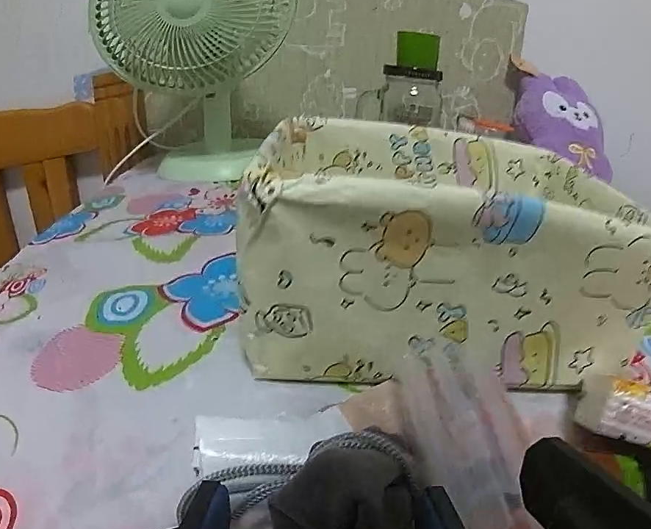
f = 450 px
Input: What's the depth of pixel [541, 81] in this frame?
Output: The camera sees pixel [541, 81] at a depth of 58.0 centimeters.
Input: What depth would a depth sensor at the camera report for pixel [78, 146]?
Output: The camera depth at pixel [78, 146] is 63.2 centimeters.
Input: what depth is pixel [31, 233] at
Output: The distance between the lens and pixel [31, 233] is 72.2 centimeters.
Input: Could you work out the distance between pixel [196, 249] and pixel [541, 81]?
Output: As the crow flies, pixel [196, 249] to pixel [541, 81] is 54.8 centimeters.
Input: Let me check the distance from pixel [141, 469] to pixel [17, 198].
Output: The 3D distance between pixel [141, 469] and pixel [17, 198] comes to 75.4 centimeters.
